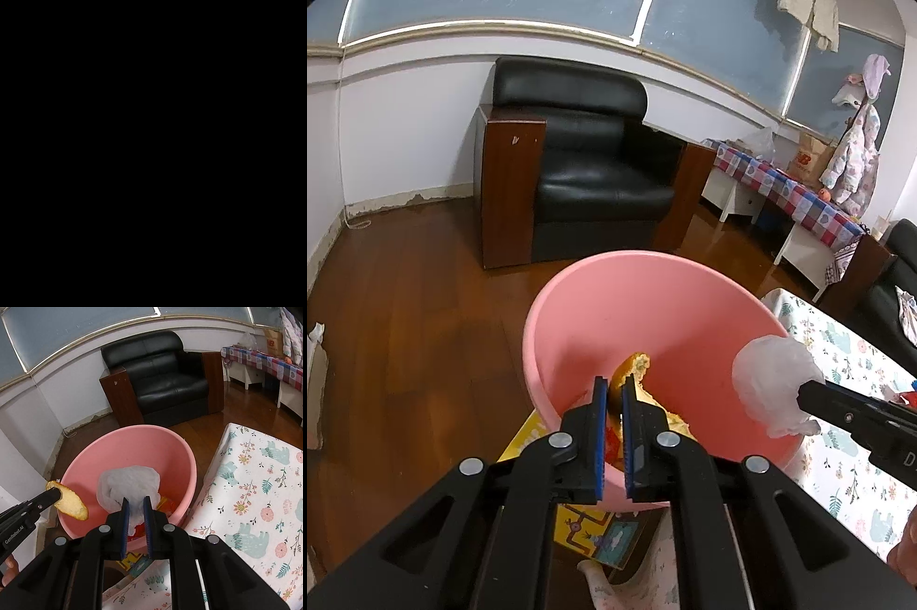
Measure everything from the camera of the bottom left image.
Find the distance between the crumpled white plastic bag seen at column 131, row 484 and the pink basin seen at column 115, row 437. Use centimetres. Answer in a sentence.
The segment joining the crumpled white plastic bag seen at column 131, row 484 and the pink basin seen at column 115, row 437 has a length of 17.5 centimeters.
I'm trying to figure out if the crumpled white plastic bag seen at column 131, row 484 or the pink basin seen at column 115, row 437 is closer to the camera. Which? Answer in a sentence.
Between the crumpled white plastic bag seen at column 131, row 484 and the pink basin seen at column 115, row 437, the one that comes first in depth is the crumpled white plastic bag.
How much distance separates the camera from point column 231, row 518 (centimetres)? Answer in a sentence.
The range from the camera to point column 231, row 518 is 15.0 centimeters.
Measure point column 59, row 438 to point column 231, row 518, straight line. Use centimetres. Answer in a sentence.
The 3D distance between point column 59, row 438 and point column 231, row 518 comes to 178.3 centimeters.
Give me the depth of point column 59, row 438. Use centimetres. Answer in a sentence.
Seen from the camera, point column 59, row 438 lies at a depth of 143.7 centimeters.
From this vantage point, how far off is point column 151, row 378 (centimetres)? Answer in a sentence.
Point column 151, row 378 lies at roughly 110.6 centimeters from the camera.
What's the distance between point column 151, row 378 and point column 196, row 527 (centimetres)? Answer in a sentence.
In the real scene, point column 151, row 378 and point column 196, row 527 are separated by 123.2 centimeters, point to point.
